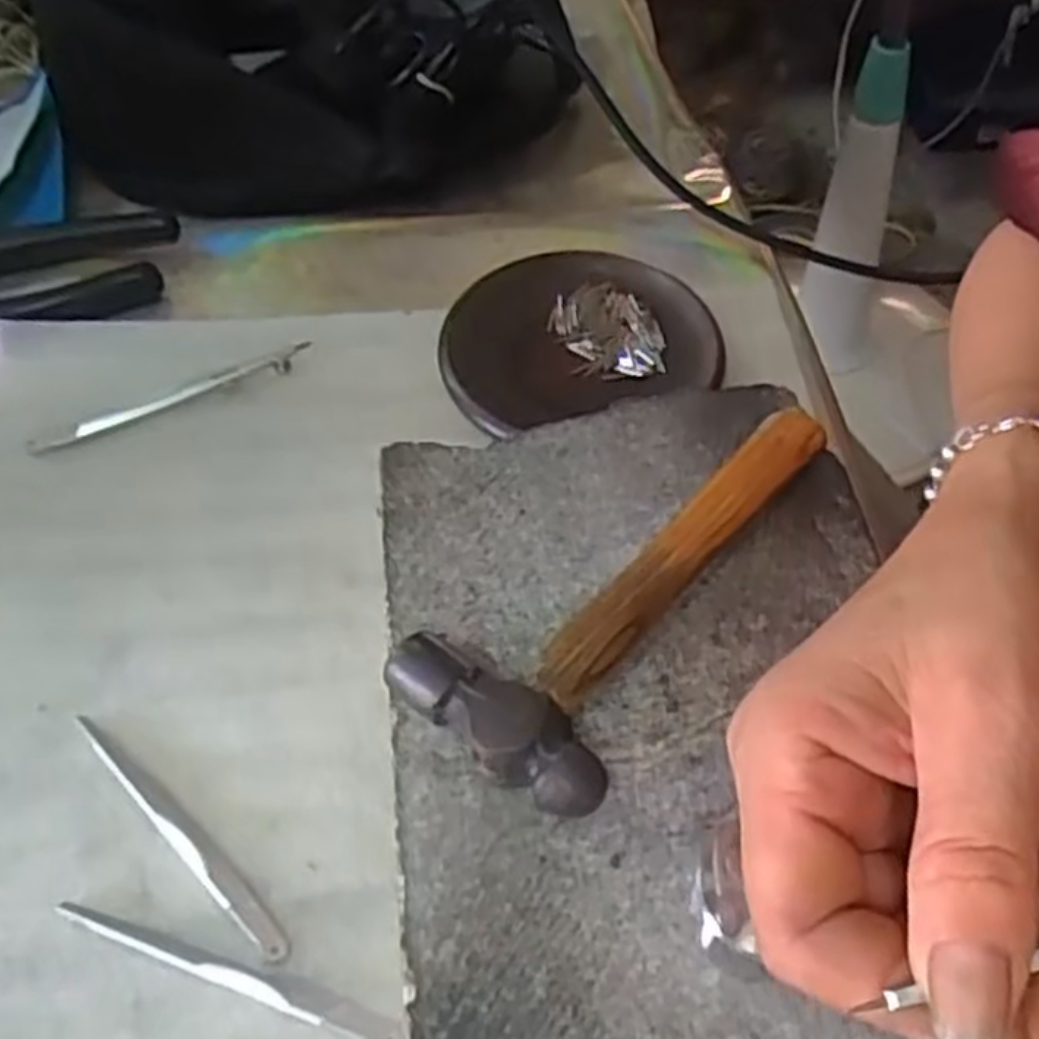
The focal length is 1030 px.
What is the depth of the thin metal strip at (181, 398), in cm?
40.5
